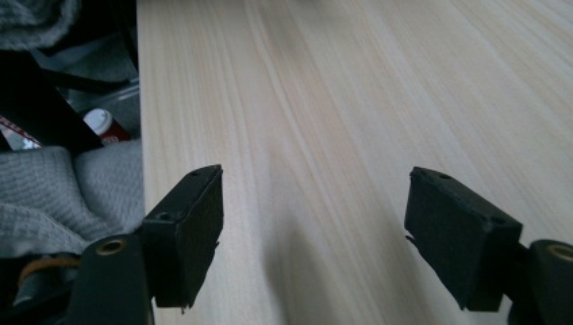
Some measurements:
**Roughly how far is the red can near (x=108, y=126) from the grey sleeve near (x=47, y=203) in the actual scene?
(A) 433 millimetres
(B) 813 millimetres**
B

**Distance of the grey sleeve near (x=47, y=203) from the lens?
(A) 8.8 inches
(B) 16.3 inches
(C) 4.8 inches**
A

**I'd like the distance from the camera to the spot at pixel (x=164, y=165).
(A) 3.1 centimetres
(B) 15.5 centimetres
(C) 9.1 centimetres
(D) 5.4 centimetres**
B

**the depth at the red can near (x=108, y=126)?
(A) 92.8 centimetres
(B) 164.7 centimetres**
A

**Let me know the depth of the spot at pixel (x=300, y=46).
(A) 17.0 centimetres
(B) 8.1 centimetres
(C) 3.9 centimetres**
A

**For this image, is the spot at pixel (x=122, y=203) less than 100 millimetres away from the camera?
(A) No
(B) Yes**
A

